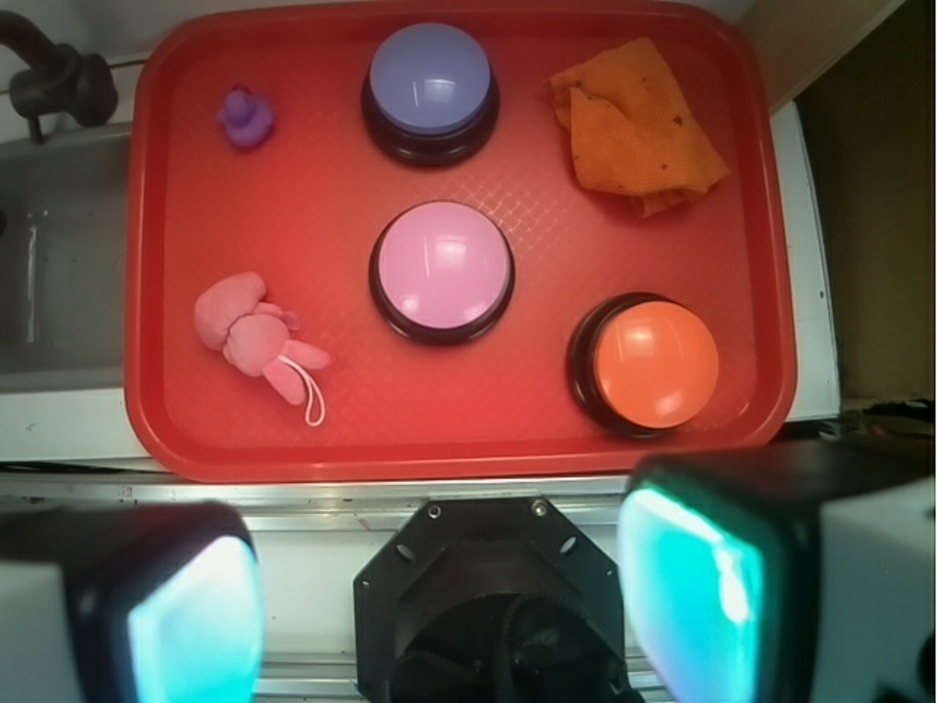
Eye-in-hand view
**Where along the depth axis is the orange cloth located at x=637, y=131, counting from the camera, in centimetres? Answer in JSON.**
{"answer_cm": 27.6}

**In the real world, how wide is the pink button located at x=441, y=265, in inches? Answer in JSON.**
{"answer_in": 3.0}

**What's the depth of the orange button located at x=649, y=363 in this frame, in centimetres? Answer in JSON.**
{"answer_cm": 26.7}

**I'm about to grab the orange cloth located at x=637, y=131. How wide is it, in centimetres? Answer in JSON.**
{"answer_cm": 7.5}

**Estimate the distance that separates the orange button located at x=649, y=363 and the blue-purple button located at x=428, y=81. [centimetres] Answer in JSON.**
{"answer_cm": 20.2}

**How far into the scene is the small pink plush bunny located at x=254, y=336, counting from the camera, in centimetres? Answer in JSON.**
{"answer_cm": 25.5}

